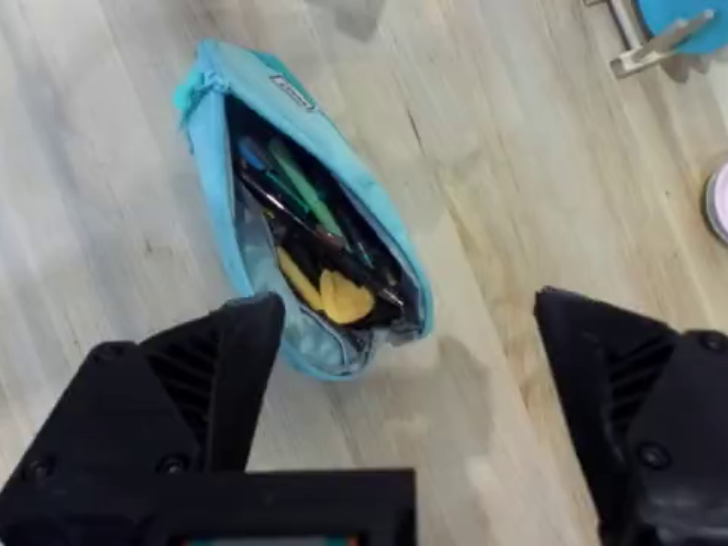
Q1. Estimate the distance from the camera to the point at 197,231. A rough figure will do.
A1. 40 cm

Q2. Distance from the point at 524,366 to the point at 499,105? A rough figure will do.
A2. 21 cm

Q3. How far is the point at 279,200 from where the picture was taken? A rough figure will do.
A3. 37 cm

